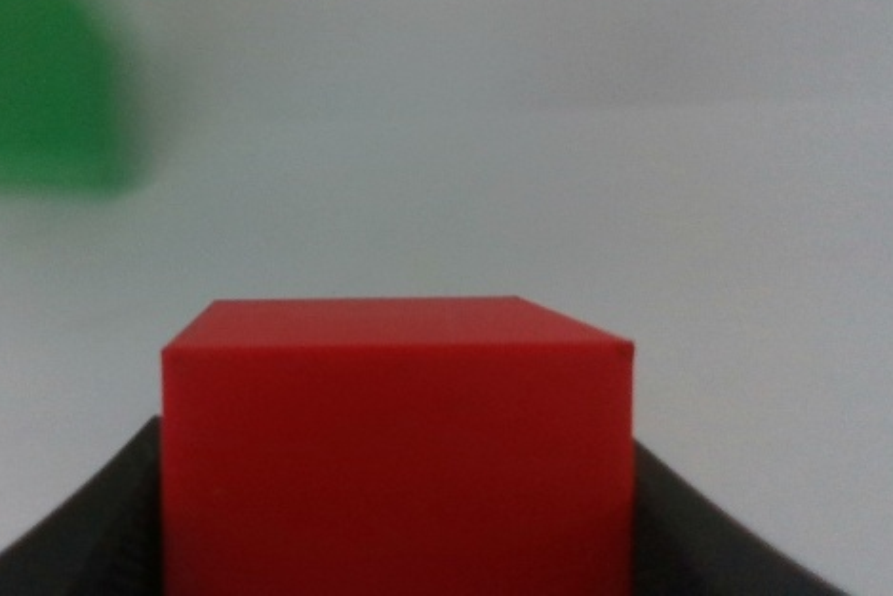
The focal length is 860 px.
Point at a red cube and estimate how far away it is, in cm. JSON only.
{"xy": [396, 431], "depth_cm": 9.0}
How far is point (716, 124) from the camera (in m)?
0.264
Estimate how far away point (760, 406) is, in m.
0.254
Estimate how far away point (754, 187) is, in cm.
26.2
